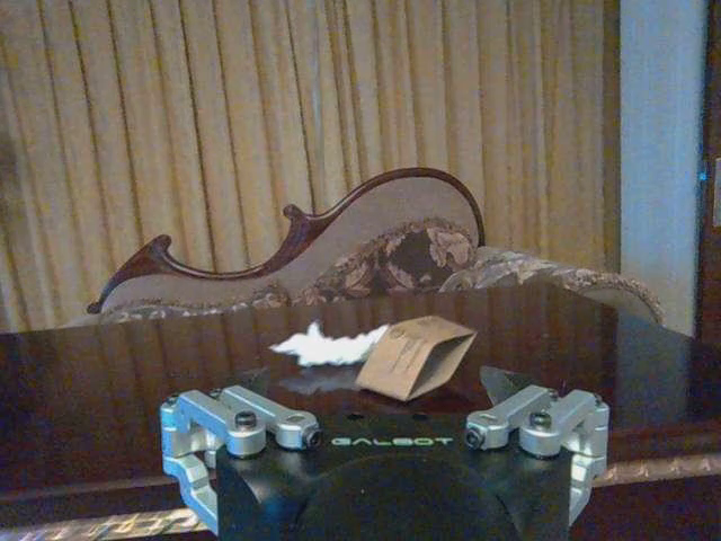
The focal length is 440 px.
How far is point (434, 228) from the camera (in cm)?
163.3
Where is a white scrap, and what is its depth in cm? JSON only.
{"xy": [313, 348], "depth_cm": 45.0}
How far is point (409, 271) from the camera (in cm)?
161.2
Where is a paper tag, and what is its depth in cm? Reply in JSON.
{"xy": [419, 352], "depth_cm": 37.3}
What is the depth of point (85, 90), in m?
2.21
